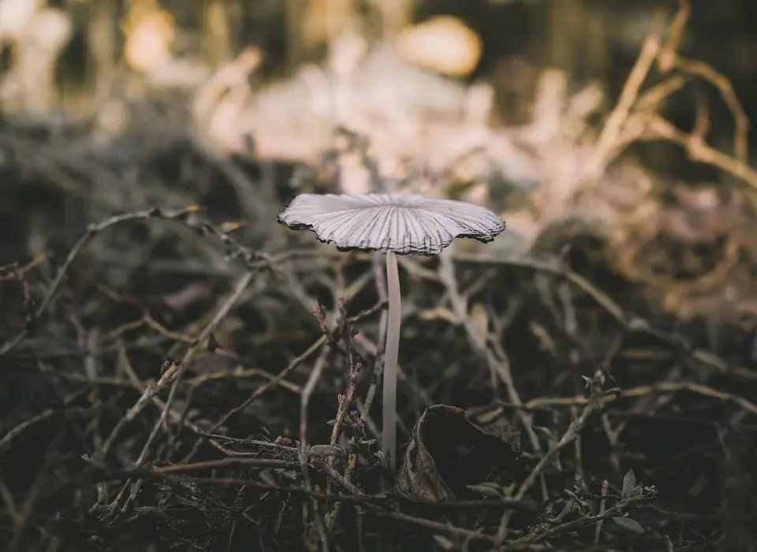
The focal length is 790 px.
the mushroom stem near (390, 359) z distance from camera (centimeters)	14.8
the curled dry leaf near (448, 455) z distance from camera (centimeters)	15.3
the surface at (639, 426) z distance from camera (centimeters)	17.7
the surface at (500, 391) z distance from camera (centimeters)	18.1
